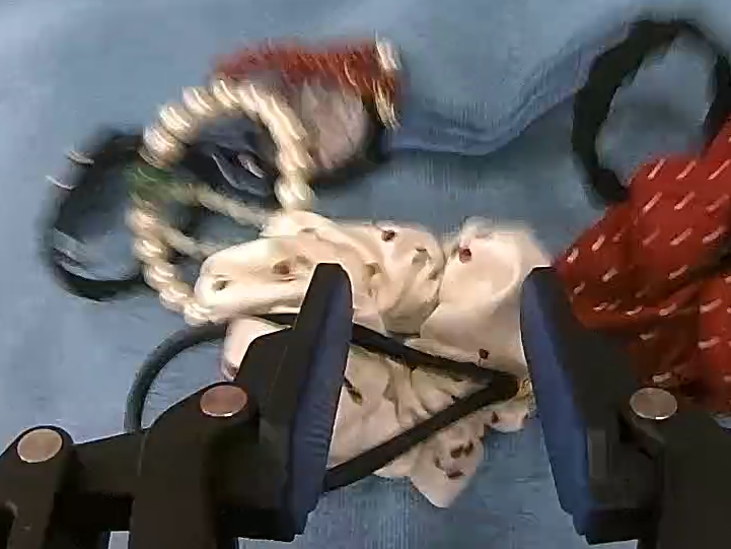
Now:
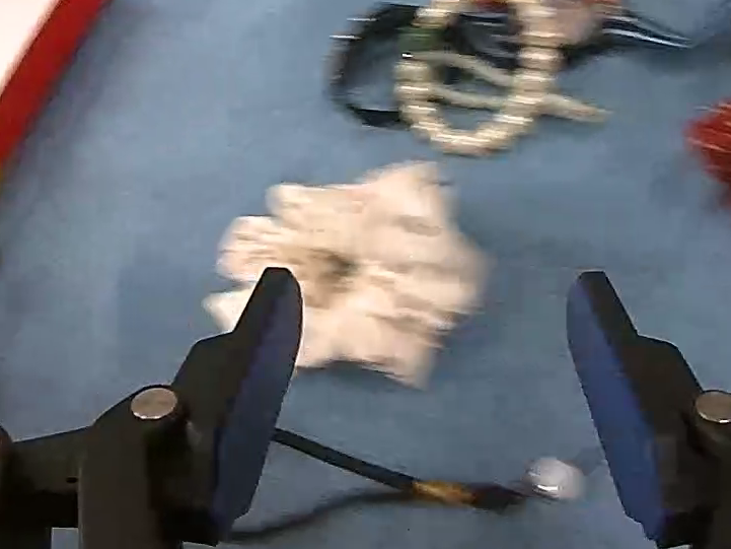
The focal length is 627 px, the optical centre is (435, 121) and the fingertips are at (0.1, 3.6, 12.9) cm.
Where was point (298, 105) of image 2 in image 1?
[16, 274]
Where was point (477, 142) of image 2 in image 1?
[236, 308]
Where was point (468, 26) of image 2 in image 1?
[208, 151]
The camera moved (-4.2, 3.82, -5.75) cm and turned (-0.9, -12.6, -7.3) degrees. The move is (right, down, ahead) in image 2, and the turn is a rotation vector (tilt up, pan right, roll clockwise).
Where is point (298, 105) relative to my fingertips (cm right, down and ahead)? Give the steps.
In image 1: (16, 274)
Lens distortion: too large to triangulate
Estimated depth: about 25.9 cm
Right of the camera = (x - centre x) * depth / focal length = (298 - 435) * 25.9 / 627 = -5.7 cm
Down from the camera = (y - centre y) * depth / focal length = (105 - 121) * 25.9 / 627 = -0.7 cm
From the fingertips = (right, down, depth) - fingertips = (-5.7, -0.7, 25.9) - (0.1, 3.6, 12.9) = (-5.8, -4.3, 13.0) cm
Would closing now pinch that exact spot? no
